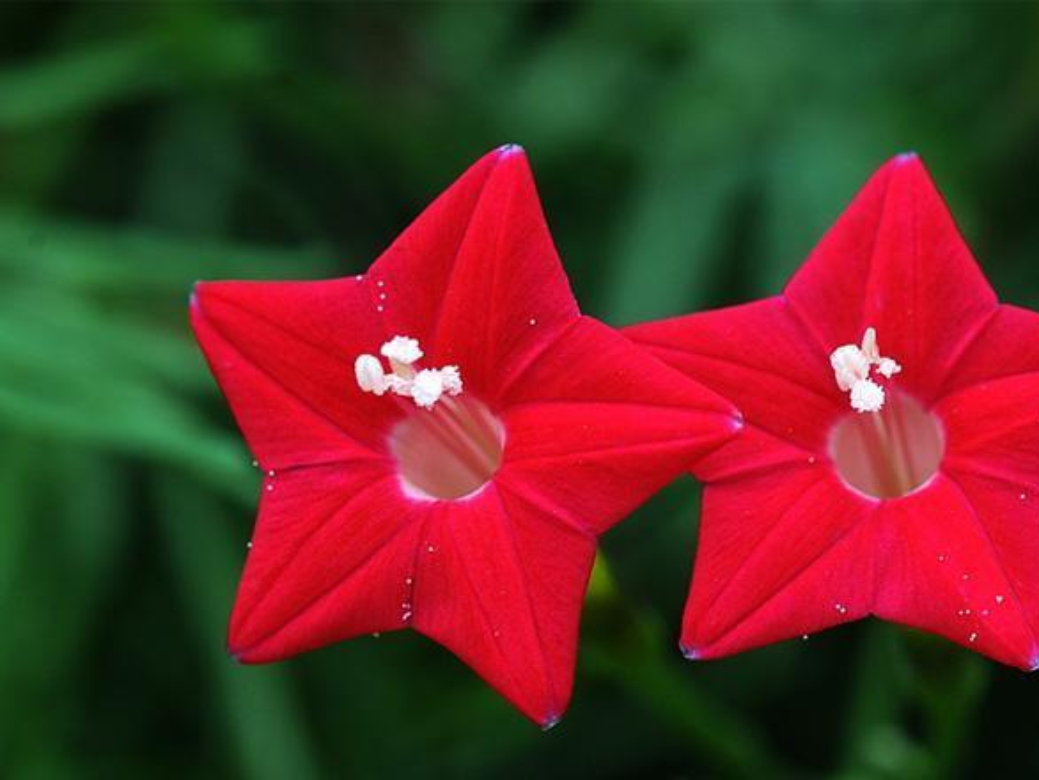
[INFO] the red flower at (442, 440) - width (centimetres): 2
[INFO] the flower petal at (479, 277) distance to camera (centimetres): 10
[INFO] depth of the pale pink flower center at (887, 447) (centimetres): 11
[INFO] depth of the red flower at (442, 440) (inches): 4
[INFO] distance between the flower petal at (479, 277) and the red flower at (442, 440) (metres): 0.01
